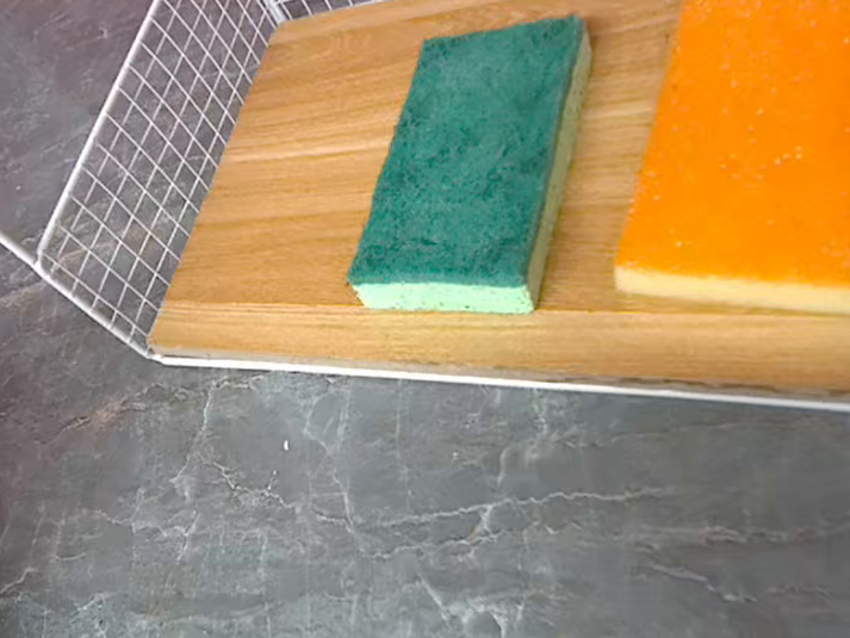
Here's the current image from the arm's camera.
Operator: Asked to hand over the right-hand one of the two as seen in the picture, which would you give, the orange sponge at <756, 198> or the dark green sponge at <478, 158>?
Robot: the orange sponge
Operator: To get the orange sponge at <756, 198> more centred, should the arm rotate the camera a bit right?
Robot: yes
